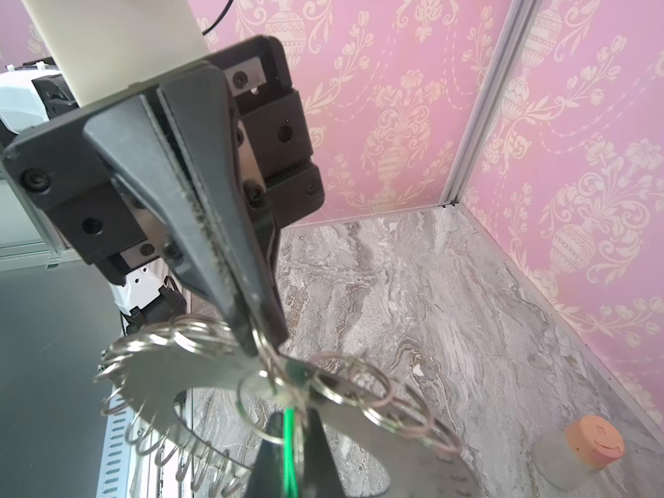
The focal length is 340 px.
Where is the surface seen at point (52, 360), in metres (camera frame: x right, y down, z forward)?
(-0.497, 0.185, 0.552)

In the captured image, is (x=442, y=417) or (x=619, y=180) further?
(x=619, y=180)

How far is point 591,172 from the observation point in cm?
66.7

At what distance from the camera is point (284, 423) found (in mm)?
88

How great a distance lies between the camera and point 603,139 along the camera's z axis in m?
0.637

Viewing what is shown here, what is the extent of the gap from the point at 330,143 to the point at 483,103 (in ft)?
1.217

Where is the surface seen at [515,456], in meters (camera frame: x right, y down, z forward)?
(0.269, 0.291, 0.557)

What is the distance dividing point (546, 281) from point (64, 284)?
3.370 feet

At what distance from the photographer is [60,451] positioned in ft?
1.535

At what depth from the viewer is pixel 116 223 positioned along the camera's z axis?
126 millimetres

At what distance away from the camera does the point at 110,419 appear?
1.661 feet

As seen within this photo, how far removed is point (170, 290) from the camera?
19.71 inches

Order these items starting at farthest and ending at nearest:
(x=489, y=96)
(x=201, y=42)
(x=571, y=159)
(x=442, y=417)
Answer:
(x=489, y=96) → (x=571, y=159) → (x=442, y=417) → (x=201, y=42)

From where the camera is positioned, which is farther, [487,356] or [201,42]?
[487,356]

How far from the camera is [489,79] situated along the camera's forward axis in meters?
0.804

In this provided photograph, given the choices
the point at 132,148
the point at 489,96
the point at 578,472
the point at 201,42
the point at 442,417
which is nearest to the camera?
the point at 132,148

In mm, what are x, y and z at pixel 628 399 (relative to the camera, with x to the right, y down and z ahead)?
(491, 235, 644)

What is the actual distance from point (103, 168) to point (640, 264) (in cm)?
77.1

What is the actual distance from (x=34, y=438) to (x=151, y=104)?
632mm

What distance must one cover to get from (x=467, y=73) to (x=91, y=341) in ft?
3.067

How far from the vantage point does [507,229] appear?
86.9cm

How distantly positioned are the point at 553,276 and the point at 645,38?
1.343ft
